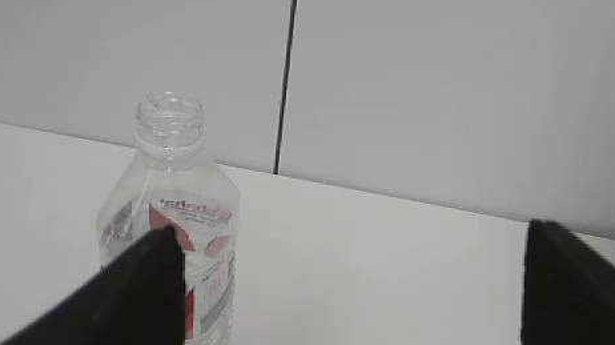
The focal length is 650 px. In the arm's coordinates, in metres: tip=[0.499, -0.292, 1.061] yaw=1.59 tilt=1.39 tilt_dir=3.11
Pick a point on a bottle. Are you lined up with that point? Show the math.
Bottle: pixel (200, 237)
Spot straight below the gripper: below the picture
Offset right in the picture ≈ -0.036 m
Offset up in the picture ≈ 0.141 m
Picture right, in the arm's axes = (cos(yaw), sin(yaw)) = (cos(1.59), sin(1.59)) = (-0.019, 1.000)
Picture up, in the arm's axes = (-sin(yaw), cos(yaw)) = (-1.000, -0.019)
Move = offset right × picture right + offset up × picture up = -0.036 × (-0.019, 1.000) + 0.141 × (-1.000, -0.019) = (-0.140, -0.039) m
Target = tip + move = (0.499, -0.292) + (-0.140, -0.039) = (0.359, -0.331) m
Distance to move = √((-0.140)² + (-0.039)²) = 0.145 m
Lined up (within 0.02 m)? 0.145 ≥ 0.02, so no
